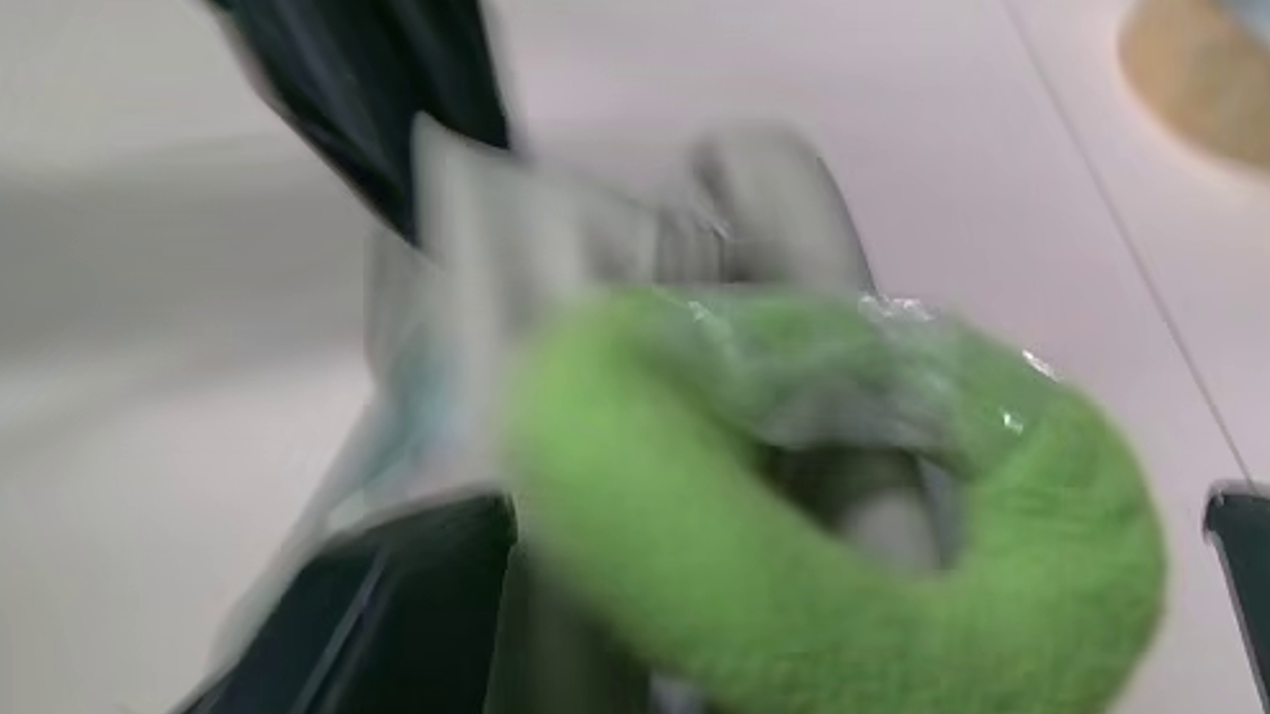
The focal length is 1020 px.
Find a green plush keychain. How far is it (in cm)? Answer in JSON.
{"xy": [653, 400], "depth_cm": 9.5}
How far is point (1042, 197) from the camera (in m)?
0.371
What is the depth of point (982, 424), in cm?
10.6
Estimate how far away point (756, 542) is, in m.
0.088
